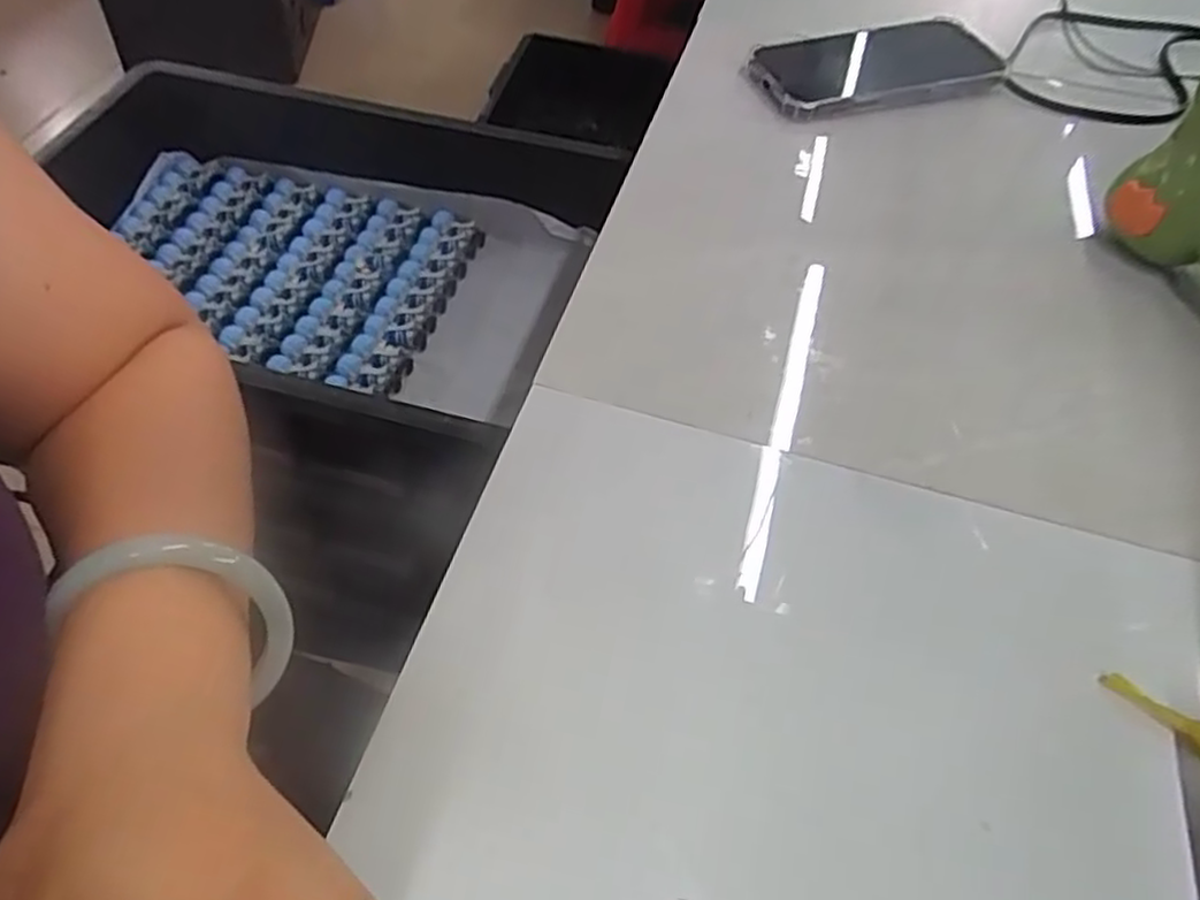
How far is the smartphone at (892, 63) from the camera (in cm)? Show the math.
Opposite edges: (758, 88), (994, 50)
Real span across the line of sight: about 16.4 cm
Span in pixels = sqrt((994 - 758)^2 + (88 - 50)^2) = 239 px
Focal length: about 790 px
Distance = focal length * real span / span in pixels = 790 * 16.4 / 239 = 54.2 cm
